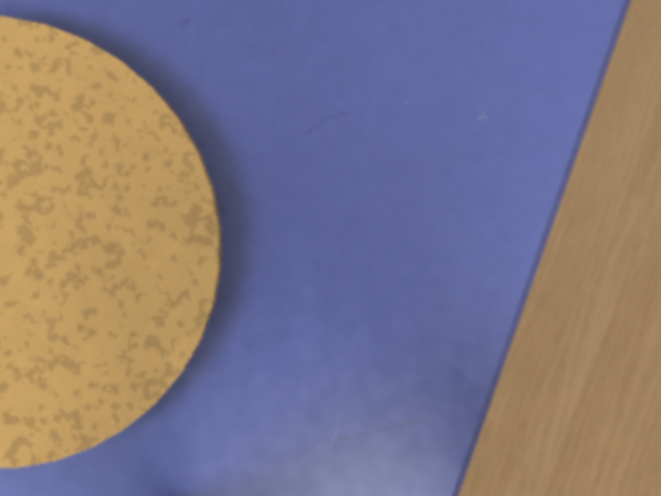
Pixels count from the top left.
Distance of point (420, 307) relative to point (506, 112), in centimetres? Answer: 4.4 centimetres
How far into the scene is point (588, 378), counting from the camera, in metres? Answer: 0.901 metres
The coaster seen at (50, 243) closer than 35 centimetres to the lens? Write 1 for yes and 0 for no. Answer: 1
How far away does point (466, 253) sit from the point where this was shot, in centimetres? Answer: 14.9 centimetres
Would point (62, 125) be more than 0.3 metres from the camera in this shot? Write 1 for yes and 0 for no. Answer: 0
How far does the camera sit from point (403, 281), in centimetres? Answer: 15.0 centimetres
